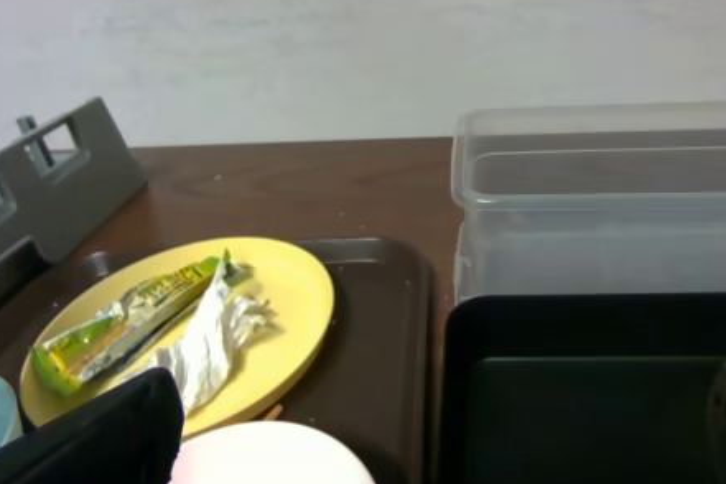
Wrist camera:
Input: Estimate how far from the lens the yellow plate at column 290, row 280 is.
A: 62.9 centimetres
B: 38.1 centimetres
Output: B
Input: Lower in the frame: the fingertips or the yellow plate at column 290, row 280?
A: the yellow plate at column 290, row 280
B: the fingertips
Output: B
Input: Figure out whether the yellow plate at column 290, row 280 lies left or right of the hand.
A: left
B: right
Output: A
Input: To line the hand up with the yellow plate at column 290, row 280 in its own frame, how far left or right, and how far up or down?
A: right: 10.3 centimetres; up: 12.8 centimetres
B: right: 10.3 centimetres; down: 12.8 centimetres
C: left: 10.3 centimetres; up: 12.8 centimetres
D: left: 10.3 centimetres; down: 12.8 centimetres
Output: D
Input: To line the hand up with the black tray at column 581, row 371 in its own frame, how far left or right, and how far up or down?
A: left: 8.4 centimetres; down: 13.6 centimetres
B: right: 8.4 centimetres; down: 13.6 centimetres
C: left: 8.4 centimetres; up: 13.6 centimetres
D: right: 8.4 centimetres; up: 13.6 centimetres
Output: B
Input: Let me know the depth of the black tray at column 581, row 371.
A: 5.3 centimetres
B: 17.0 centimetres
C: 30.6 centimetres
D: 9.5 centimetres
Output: C
